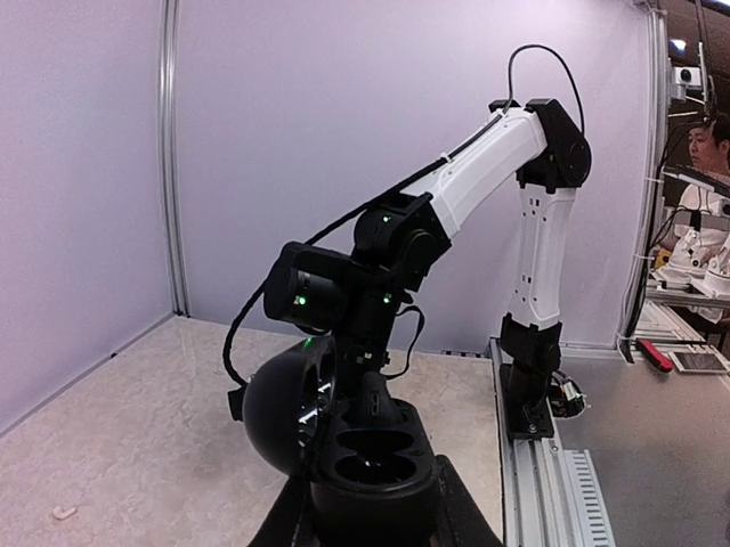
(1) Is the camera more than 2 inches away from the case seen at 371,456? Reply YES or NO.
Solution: YES
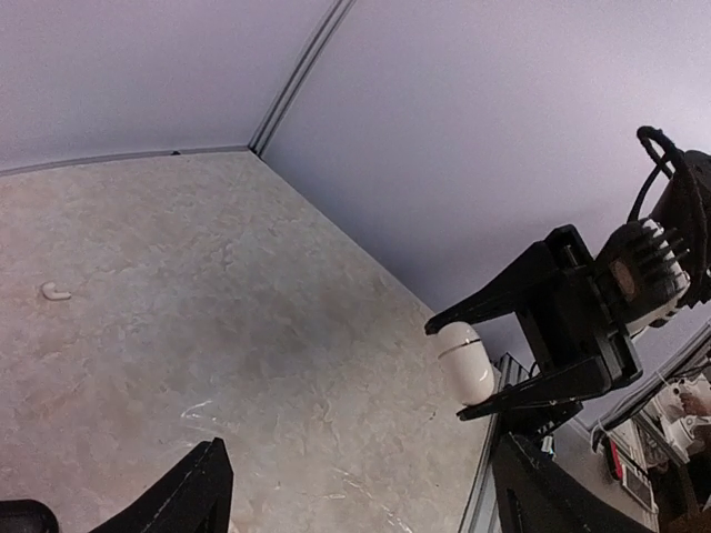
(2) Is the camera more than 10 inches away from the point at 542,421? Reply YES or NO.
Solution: YES
